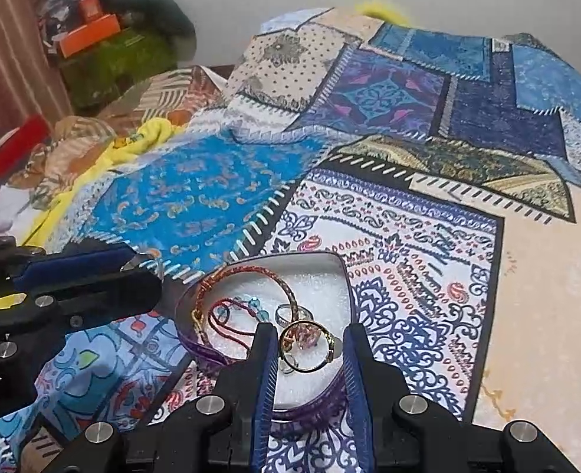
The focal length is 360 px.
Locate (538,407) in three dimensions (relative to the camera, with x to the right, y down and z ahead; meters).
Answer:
(0.141, 0.097, 0.155)

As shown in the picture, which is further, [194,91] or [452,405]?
[194,91]

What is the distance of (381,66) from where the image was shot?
0.589 m

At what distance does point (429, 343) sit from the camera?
19.8 cm

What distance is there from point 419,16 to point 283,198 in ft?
4.300

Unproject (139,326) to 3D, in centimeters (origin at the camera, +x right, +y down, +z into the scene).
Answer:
(-10.3, 6.0, 22.7)

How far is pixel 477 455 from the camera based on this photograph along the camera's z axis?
0.059 metres

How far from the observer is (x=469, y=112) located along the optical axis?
51.4cm

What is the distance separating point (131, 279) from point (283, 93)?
51.4 centimetres

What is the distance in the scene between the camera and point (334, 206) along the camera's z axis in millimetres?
283

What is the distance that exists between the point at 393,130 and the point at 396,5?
107.2 centimetres

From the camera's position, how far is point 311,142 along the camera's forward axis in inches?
16.10

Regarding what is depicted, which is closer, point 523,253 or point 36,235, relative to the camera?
point 523,253

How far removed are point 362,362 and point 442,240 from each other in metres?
0.187

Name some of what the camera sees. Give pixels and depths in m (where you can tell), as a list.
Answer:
- gold ring (308, 345)
- bedspread (552, 281): 0.217 m
- bangle (252, 271)

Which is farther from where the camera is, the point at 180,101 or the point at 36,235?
the point at 180,101

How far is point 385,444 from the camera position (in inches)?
2.64

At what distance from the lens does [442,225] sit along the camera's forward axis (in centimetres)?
26.5
